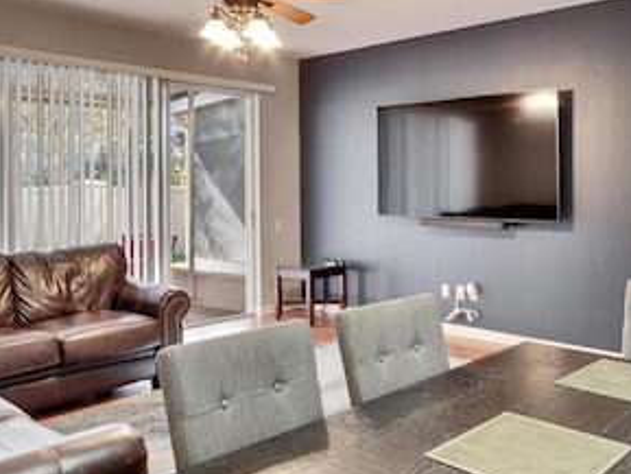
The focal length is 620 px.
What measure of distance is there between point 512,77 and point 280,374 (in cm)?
381

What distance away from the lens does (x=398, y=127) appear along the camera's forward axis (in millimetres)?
5593

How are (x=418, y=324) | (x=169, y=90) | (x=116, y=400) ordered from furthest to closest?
(x=169, y=90)
(x=116, y=400)
(x=418, y=324)

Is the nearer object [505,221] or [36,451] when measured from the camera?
[36,451]

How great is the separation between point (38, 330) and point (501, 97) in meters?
3.55

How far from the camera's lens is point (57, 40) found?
503cm

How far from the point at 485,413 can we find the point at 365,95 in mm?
4724

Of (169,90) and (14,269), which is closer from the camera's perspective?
(14,269)

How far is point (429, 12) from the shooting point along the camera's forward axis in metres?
4.63

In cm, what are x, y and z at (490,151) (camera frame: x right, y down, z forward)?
(143, -70, 484)

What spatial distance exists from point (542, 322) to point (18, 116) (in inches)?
166

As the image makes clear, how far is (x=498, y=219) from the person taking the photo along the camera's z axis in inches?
190

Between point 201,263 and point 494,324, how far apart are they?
10.7 ft

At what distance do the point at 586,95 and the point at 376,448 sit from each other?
12.2 feet

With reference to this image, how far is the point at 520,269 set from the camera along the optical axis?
15.8 ft

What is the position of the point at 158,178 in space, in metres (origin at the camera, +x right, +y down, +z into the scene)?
(-1.31, -0.54, 5.63)

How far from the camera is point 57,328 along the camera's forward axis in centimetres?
401

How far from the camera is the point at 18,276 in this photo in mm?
4385

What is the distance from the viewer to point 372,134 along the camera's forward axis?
5950 millimetres

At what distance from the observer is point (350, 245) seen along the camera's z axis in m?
6.25

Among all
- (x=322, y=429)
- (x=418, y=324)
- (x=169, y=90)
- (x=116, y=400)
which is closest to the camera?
(x=322, y=429)

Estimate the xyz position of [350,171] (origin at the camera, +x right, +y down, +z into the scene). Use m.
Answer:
(0.39, -0.67, 6.21)

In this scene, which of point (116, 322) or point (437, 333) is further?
point (116, 322)
